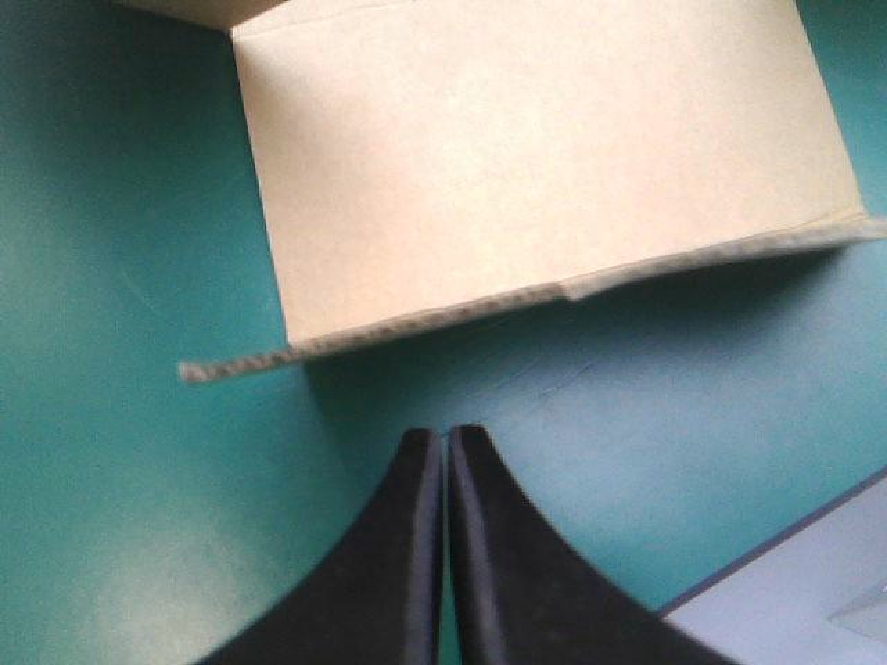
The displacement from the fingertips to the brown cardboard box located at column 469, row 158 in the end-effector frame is 1 cm to the right, 4 cm up and 12 cm forward.
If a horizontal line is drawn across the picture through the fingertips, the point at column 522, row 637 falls below it.
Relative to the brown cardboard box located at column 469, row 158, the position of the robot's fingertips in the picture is lower.
